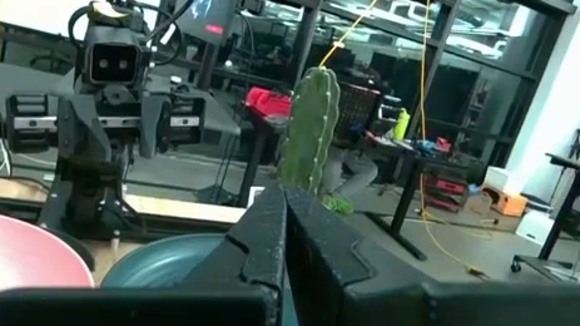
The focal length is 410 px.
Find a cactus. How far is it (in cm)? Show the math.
Position in the image: (313, 104)
Opposite edges: (289, 124), (333, 134)
Span in pixels = sqrt((333 - 289)^2 + (134 - 124)^2) = 45 px
Real span: about 6.3 cm
Distance = focal length * real span / span in pixels = 410 * 6.3 / 45 = 57.4 cm
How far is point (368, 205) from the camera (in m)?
3.737
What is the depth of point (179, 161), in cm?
350.0
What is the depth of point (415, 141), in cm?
295.1
